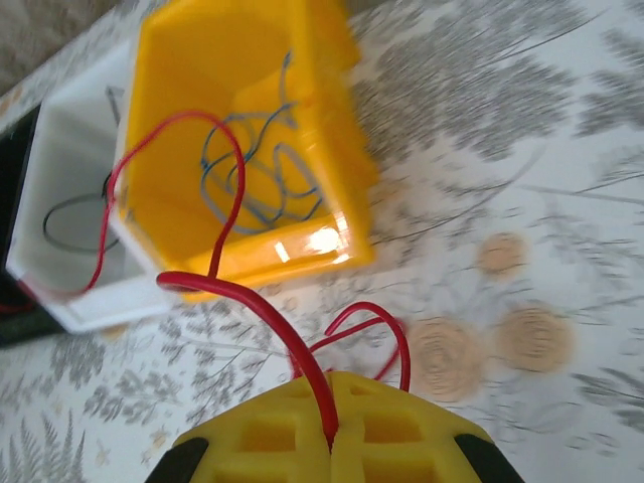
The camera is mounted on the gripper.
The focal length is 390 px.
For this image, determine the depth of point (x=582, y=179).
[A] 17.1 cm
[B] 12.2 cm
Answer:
A
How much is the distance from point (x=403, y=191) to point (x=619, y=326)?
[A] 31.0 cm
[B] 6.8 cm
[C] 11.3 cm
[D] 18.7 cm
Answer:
C
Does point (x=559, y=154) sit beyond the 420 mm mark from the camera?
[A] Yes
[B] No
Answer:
B
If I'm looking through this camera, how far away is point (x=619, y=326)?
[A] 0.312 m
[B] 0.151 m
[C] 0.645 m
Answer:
B
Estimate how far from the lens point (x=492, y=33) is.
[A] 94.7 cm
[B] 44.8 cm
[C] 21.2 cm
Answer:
C
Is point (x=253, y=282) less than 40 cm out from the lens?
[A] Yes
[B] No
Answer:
A
